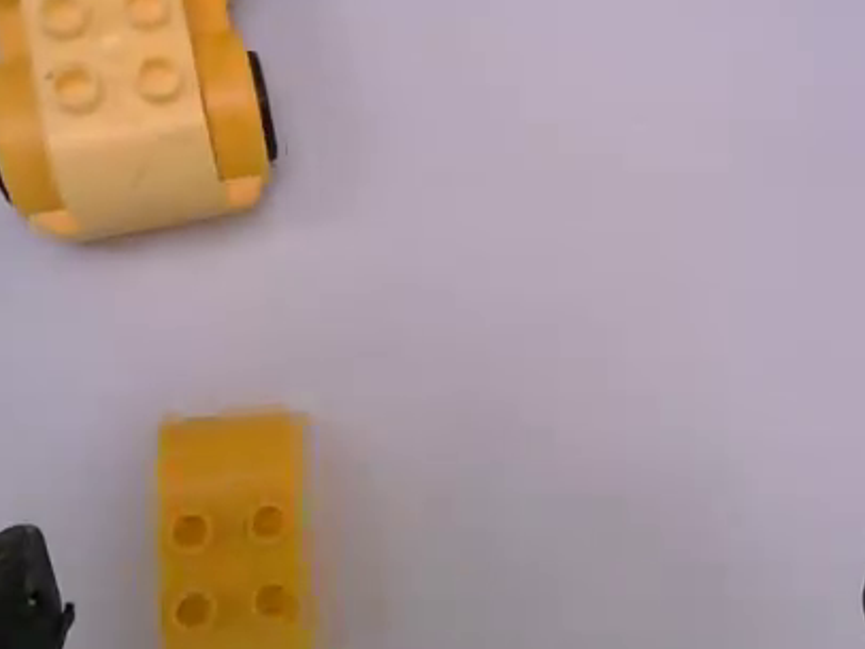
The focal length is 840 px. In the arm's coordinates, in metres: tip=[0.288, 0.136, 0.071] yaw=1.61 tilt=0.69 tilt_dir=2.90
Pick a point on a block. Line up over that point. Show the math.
Block: at (235, 552)
Going straight down, the gripper lands at: (362, 504)
Gap right in the picture ≈ -0.028 m
Gap up in the picture ≈ -0.008 m
Picture right, in the arm's axes = (cos(yaw), sin(yaw)) = (cos(1.61), sin(1.61)) = (-0.039, 0.999)
Picture up, in the arm's axes = (-sin(yaw), cos(yaw)) = (-0.999, -0.039)
Move = gap right × picture right + gap up × picture up = -0.028 × (-0.039, 0.999) + (-0.008) × (-0.999, -0.039) = (0.009, -0.028) m
New position = tip + move = (0.288, 0.136) + (0.009, -0.028) = (0.297, 0.108) m
Distance to move = √(0.009² + (-0.028)²) = 0.029 m
Lined up before the move (within 0.02 m)? 0.029 ≥ 0.02, so no
